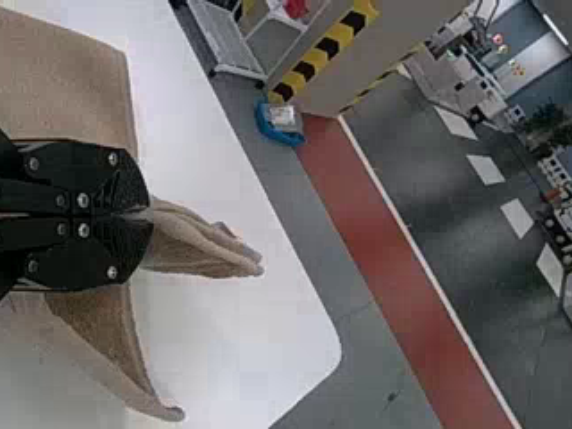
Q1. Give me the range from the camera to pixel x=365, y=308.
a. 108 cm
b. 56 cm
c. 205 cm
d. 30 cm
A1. c

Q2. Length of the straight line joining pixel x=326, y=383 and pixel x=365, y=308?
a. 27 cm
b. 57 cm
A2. b

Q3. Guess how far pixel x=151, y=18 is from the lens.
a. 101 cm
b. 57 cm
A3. b

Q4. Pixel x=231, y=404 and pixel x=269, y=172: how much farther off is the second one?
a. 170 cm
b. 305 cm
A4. a

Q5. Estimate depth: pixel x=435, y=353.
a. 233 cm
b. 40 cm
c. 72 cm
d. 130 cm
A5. a

